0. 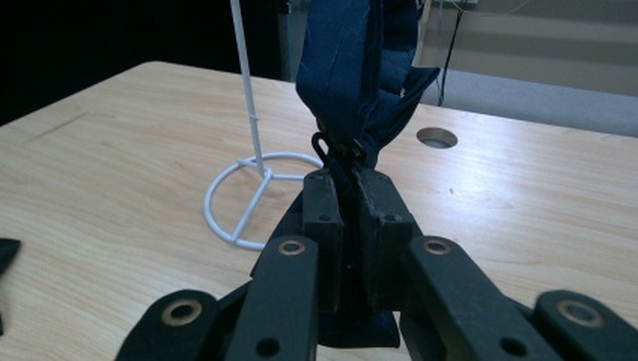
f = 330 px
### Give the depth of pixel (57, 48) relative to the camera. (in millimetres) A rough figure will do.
About 984 millimeters

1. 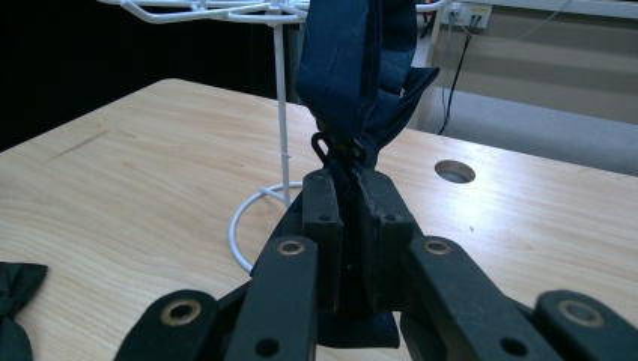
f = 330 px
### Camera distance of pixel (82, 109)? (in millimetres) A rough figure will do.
About 1068 millimeters

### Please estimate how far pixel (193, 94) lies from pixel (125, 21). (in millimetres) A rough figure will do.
About 789 millimeters

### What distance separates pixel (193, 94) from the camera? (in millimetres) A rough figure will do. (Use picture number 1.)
About 577 millimeters

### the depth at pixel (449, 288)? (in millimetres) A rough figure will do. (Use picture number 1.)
About 59 millimeters

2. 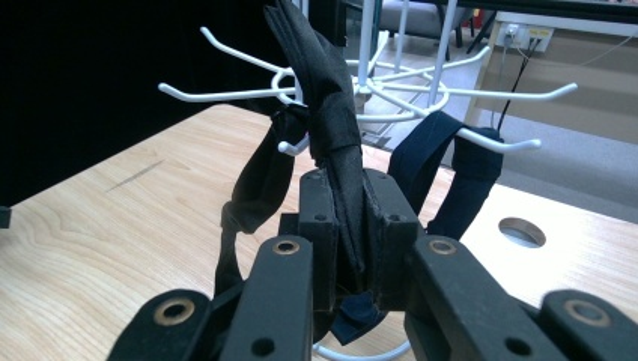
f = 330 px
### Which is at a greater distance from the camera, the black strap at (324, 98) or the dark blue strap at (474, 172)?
The dark blue strap

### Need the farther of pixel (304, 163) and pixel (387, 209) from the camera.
Pixel (304, 163)

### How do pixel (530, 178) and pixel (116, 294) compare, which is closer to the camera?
Pixel (116, 294)

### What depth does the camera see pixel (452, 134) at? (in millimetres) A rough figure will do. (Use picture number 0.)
About 409 millimeters

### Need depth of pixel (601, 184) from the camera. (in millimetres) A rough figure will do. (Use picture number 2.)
About 1412 millimeters

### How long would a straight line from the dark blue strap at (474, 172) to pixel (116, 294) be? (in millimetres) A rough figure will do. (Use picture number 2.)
About 325 millimeters

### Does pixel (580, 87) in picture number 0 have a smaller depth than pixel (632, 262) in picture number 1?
No

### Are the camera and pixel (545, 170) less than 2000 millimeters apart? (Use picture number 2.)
Yes

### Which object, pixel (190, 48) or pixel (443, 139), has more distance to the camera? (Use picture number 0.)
Pixel (190, 48)

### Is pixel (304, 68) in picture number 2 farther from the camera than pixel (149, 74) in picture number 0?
No

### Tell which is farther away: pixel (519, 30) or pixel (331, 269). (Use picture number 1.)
Pixel (519, 30)

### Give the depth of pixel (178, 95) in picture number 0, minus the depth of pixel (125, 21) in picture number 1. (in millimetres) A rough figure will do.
-600 millimeters

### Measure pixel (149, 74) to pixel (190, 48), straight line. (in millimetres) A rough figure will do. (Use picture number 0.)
About 816 millimeters

